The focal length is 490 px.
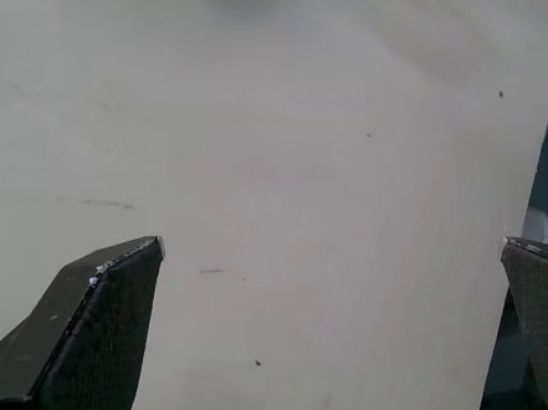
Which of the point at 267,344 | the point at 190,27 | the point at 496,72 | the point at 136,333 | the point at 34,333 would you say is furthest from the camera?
the point at 496,72

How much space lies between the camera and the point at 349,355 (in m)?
0.170

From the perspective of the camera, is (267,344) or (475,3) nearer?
(267,344)

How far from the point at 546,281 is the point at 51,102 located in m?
0.159

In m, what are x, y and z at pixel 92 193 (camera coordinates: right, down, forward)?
(-0.059, -0.004, 0.161)

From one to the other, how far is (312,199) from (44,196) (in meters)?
0.095

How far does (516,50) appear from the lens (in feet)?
0.976

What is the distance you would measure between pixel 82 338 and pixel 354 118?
0.175 meters

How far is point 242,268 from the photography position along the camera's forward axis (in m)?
0.169

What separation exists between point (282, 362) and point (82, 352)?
10.4cm

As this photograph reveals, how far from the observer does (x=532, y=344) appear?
87mm

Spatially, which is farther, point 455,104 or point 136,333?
point 455,104

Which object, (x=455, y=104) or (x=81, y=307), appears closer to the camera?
(x=81, y=307)

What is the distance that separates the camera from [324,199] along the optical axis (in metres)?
0.195

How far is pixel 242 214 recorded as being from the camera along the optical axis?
17.9 cm

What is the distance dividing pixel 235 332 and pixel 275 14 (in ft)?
0.491

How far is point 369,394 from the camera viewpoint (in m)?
0.166

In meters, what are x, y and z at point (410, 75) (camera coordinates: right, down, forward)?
(0.070, -0.066, 0.247)

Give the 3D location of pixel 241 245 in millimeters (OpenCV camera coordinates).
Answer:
(-11, 14, 173)

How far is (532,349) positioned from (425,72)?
7.62 inches

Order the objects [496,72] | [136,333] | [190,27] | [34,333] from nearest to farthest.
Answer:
[34,333] < [136,333] < [190,27] < [496,72]

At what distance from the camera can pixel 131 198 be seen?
0.165m

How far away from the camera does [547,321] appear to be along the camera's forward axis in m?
0.082
